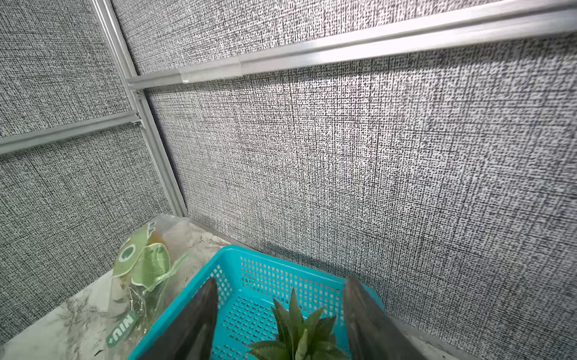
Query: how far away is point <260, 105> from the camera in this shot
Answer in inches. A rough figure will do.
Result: Approx. 17 in
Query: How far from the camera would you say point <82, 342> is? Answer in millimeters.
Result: Approx. 455 mm
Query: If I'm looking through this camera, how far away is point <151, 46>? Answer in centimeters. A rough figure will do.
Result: Approx. 55 cm
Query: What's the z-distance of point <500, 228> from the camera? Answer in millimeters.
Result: Approx. 281 mm
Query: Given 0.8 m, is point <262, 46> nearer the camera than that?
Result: Yes
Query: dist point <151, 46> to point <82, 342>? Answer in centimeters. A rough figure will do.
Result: Approx. 69 cm
